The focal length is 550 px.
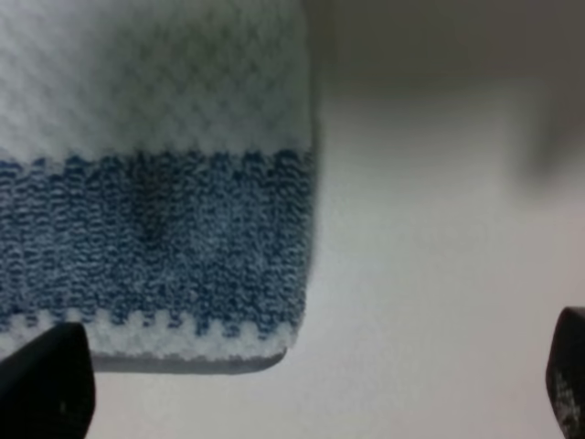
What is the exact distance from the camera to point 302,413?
0.197 m

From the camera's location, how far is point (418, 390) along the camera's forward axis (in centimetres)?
19.3

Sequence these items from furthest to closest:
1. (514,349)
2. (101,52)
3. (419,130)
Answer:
(514,349), (419,130), (101,52)

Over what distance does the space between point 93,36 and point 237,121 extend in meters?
0.041

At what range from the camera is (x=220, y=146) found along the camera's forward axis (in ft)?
0.476

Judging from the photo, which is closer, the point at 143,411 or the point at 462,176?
the point at 462,176

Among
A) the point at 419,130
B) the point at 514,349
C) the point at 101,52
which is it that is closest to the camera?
the point at 101,52

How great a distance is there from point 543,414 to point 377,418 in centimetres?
5.7

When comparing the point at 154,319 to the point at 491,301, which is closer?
the point at 154,319

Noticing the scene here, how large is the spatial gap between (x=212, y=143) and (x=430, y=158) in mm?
64

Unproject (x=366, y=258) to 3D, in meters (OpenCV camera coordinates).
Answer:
(0.024, 0.013, 0.176)

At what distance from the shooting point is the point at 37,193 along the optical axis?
0.486 feet

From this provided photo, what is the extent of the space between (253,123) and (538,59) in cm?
8.0

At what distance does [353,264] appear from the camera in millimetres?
177

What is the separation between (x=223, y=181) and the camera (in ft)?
0.482

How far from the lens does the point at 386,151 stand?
6.43 inches

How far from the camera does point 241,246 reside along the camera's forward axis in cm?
15.0

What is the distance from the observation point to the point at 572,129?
0.525 ft

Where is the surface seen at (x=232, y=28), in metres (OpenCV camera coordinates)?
(-0.015, -0.047, 0.139)

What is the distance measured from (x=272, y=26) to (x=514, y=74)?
0.068 m

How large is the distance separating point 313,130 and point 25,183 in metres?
0.079

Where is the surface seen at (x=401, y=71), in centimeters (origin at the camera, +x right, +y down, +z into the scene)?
(3.1, -4.0, 15.5)

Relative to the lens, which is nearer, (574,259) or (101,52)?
(101,52)
